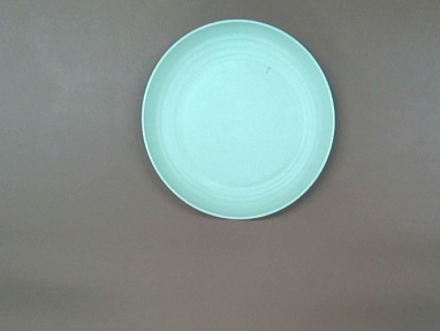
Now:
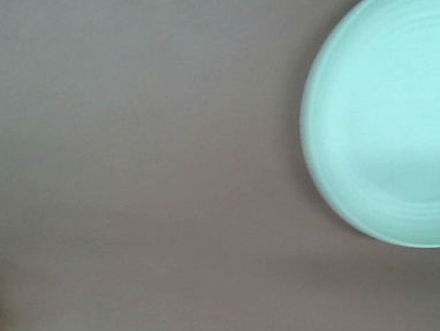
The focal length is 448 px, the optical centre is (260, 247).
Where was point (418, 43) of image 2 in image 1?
[222, 72]
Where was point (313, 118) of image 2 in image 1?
[150, 126]
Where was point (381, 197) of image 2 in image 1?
[209, 184]
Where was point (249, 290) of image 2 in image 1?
[119, 263]
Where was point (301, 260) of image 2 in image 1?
[157, 237]
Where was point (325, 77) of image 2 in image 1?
[156, 97]
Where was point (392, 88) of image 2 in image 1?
[207, 104]
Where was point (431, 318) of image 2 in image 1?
[262, 281]
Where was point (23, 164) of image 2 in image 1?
out of view
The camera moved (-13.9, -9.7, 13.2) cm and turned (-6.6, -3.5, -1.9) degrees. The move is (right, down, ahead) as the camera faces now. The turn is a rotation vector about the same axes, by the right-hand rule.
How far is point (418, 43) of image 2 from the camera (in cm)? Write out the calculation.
Same point in image 1: (222, 72)
Lens distortion: small
With the camera's turn undone = (222, 72) rotated by (6.6, 3.5, 1.9) degrees = (255, 9)
Parallax in x = 255 - 418 = -163 px
Pixels from centre = 255 - 260 = -5 px
Depth = (focal length * move right - pixels from centre * move ahead) / parallax = (448 * (-13.9) - (-5) * 13.2) / (-163) = (-6227.2 - (-66)) / (-163) = -6161.2 / (-163) = 37.8 cm
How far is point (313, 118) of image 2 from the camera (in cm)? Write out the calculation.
Same point in image 1: (150, 126)
Lens distortion: small
With the camera's turn undone = (150, 126) rotated by (6.6, 3.5, 1.9) degrees = (180, 67)
Parallax in x = 180 - 313 = -133 px
Pixels from centre = 180 - 260 = -80 px
Depth = (focal length * move right - pixels from centre * move ahead) / parallax = (448 * (-13.9) - (-80) * 13.2) / (-133) = (-6227.2 - (-1056)) / (-133) = -5171.2 / (-133) = 38.9 cm
